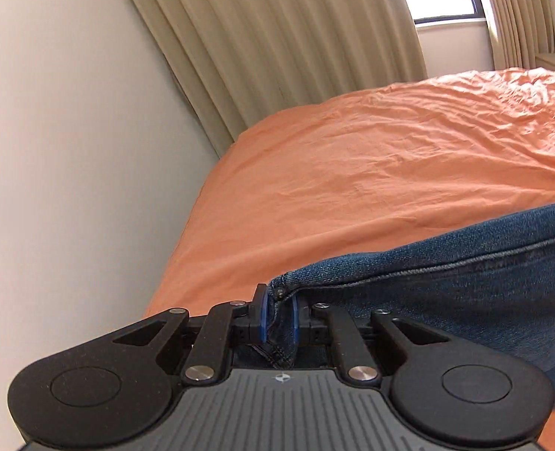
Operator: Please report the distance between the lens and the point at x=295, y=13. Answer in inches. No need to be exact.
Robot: 46 inches
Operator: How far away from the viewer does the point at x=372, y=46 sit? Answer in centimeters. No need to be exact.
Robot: 121 centimeters
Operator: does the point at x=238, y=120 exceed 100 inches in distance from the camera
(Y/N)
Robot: N
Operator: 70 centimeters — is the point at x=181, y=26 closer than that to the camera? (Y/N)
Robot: N
